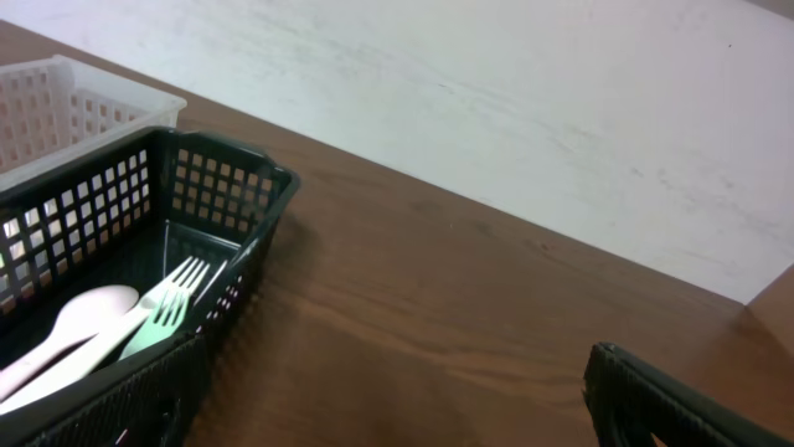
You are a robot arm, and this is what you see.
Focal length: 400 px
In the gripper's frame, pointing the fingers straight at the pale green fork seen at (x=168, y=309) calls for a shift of 15.3 cm left and 9.5 cm down.
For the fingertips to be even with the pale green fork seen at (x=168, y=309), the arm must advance 14.8 cm.
